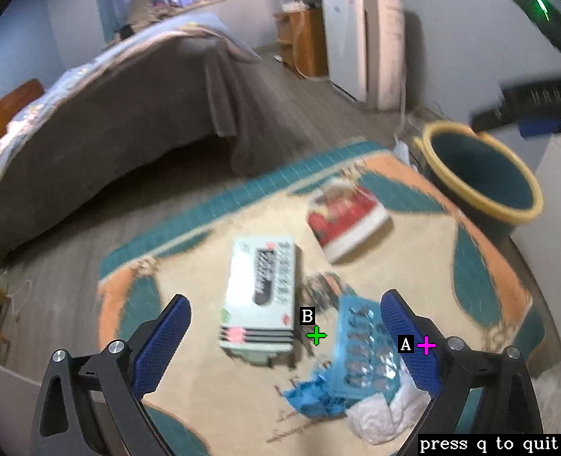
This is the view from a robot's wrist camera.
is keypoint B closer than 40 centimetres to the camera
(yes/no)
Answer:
yes
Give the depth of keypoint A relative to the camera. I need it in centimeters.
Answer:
6.4
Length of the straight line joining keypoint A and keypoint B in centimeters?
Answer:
16.7
